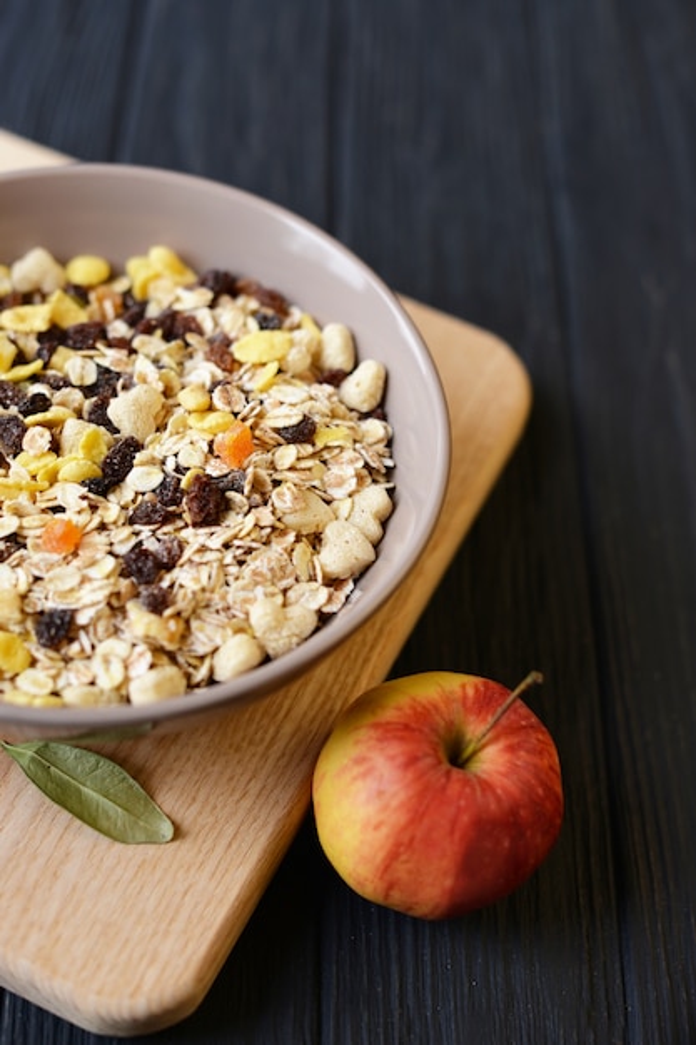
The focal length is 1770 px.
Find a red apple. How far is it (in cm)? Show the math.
Location: (439, 792)
Endpoints: (326, 852), (549, 735)
Apparent size = sqrt((549 - 326)^2 + (852 - 735)^2) = 252 px
Physical size: about 6.8 cm
Depth = focal length * physical size / apparent size = 1770 * 6.8 / 252 = 47.8 cm
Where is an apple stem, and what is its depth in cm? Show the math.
Location: (501, 711)
Endpoints: (464, 760), (538, 671)
Apparent size = sqrt((538 - 464)^2 + (760 - 671)^2) = 116 px
Physical size: about 3.1 cm
Depth = focal length * physical size / apparent size = 1770 * 3.1 / 116 = 47.3 cm
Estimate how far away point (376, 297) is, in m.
0.540
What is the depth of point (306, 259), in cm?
55.4
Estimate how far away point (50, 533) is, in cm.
48.4
